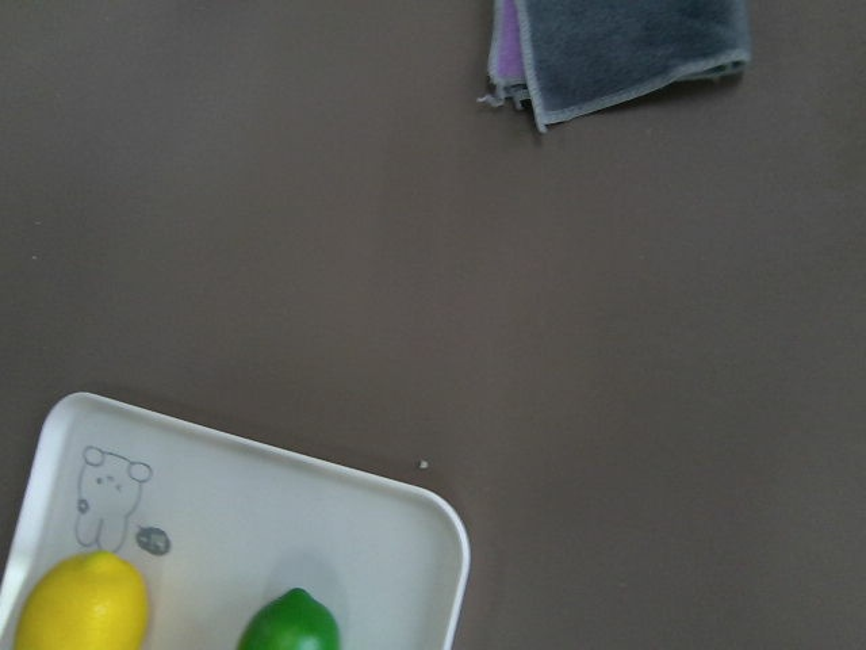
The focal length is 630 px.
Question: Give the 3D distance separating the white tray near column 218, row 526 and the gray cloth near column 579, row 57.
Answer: 338 millimeters

